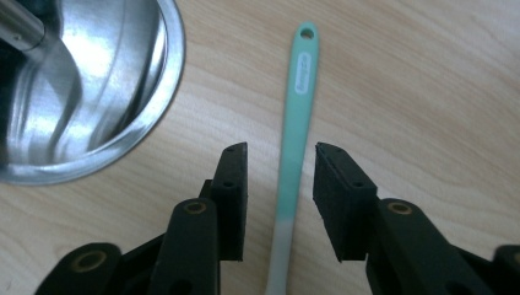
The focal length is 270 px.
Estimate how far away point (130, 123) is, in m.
0.144
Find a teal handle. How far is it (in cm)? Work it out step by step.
Position in the image: (298, 100)
Endpoints: (282, 218), (309, 22)
Apparent span = sqrt((309 - 282)**2 + (218 - 22)**2) = 198 px
Physical span ~ 11.0 cm
Distance from the camera = focal length * physical span / apparent span = 270 * 11.0 / 198 = 15.0 cm
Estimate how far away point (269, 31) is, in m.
0.156
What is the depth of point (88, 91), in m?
0.147
